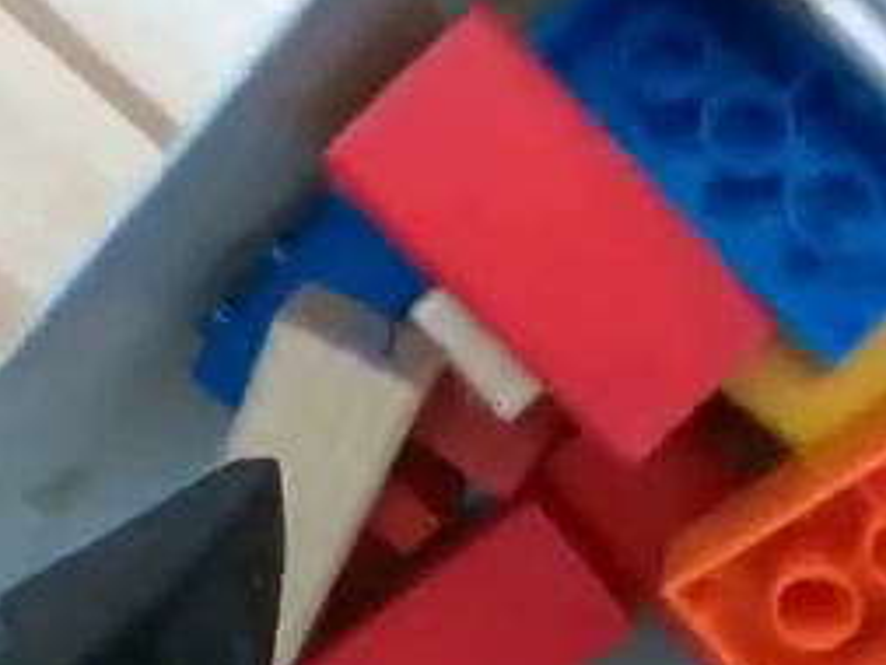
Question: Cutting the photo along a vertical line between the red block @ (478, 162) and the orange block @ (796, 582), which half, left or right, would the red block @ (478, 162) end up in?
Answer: Left.

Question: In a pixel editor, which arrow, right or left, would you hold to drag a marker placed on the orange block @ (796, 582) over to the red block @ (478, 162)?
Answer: Left.

